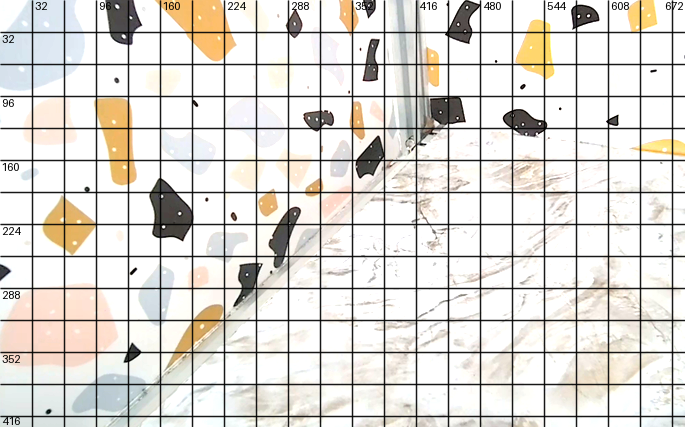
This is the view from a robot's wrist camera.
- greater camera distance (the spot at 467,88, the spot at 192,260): spot at 467,88
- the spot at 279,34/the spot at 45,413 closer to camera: spot at 45,413
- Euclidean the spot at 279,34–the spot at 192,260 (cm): 18.7
